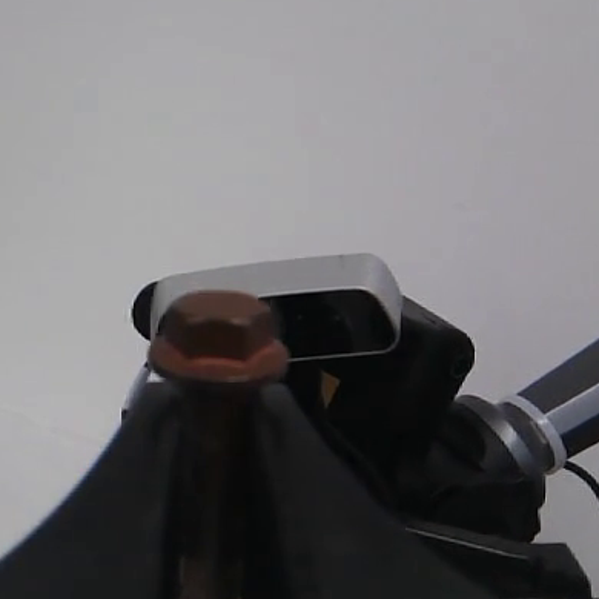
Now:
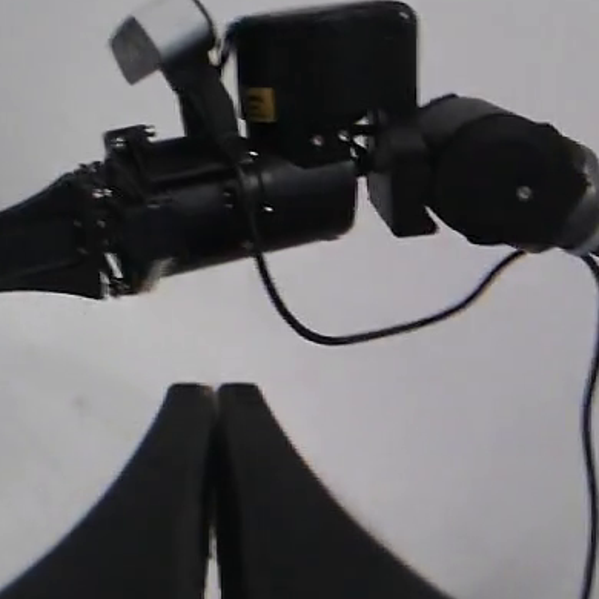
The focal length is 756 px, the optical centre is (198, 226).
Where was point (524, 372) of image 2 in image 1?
hidden
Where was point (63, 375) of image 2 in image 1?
out of view
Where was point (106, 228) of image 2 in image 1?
moved
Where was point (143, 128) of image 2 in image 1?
moved
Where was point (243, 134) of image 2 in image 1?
moved
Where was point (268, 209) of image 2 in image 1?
moved
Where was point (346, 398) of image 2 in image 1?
hidden
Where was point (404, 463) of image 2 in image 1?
hidden
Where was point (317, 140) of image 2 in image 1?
moved
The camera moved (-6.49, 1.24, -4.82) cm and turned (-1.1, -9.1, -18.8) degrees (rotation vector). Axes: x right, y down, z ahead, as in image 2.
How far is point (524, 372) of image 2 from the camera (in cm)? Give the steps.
Same point in image 1: hidden, so can't triangulate
Estimated depth ≈ 71.8 cm
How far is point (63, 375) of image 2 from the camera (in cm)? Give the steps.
Same point in image 1: out of view, so can't triangulate
Estimated depth ≈ 69.9 cm
